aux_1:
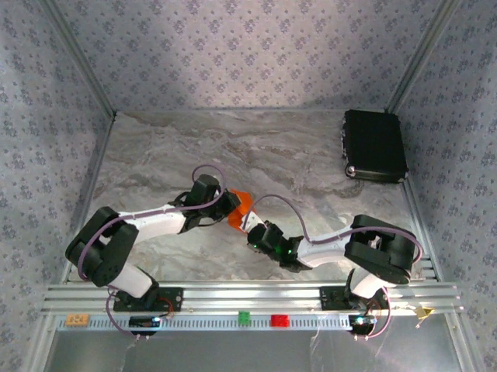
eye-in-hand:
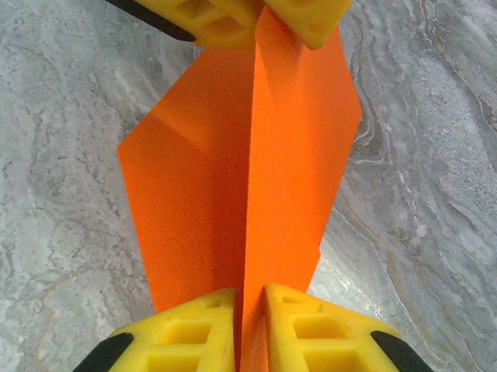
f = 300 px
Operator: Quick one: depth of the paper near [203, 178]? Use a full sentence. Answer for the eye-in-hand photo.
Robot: The distance from the camera to the paper near [203, 178] comes out to 5.1in.
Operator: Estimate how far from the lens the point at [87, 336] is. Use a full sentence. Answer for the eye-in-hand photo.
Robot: In camera coordinates, the point at [87, 336] has a depth of 3.9in.
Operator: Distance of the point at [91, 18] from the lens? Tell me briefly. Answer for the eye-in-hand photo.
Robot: From the lens, the point at [91, 18] is about 6.1in away.
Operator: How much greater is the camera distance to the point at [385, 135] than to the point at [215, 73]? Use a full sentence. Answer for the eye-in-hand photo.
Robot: The offset in depth of the point at [385, 135] relative to the point at [215, 73] is 1.3in.
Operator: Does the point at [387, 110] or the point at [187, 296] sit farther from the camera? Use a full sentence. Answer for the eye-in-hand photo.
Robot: Given the point at [387, 110] and the point at [187, 296], the farther one from the lens is the point at [387, 110].
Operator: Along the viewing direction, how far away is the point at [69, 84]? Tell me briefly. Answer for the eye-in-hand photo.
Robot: The scene depth at the point at [69, 84] is 5.3in.
